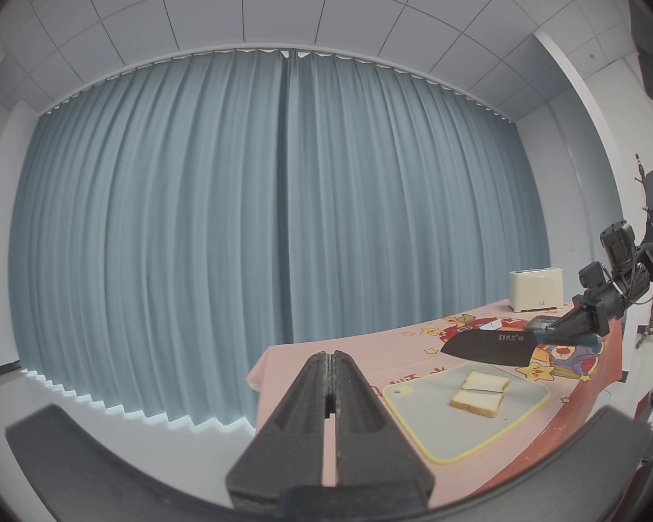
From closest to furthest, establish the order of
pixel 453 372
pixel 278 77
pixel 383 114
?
pixel 453 372
pixel 278 77
pixel 383 114

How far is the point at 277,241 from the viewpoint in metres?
1.106

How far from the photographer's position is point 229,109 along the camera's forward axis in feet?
3.510

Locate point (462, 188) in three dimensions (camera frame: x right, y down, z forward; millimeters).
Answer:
(1148, -597, 1445)

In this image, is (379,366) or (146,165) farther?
(146,165)

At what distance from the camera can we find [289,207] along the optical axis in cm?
108.9

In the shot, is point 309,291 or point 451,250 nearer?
point 309,291

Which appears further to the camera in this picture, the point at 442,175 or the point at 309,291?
the point at 442,175

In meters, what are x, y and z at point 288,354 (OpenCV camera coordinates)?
(-0.107, 0.267, 0.540)

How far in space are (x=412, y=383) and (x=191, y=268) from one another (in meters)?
1.171

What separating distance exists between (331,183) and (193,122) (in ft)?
3.360

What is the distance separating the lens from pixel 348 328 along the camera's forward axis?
3.963 ft

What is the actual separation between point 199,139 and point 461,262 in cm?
207.0

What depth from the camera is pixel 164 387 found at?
3.042 feet

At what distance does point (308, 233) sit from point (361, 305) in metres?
0.532

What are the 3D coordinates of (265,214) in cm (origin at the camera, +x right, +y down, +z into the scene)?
(-34.2, -26.1, 108.2)

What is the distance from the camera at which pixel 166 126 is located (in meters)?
0.959

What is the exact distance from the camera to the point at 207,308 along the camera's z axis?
100.6cm

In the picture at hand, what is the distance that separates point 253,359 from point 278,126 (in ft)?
4.763

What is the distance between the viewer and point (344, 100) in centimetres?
126.5

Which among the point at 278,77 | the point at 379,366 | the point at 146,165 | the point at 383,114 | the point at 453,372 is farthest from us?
the point at 383,114

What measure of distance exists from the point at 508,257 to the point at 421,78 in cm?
199.9

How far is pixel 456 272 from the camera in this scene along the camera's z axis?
1.393 metres
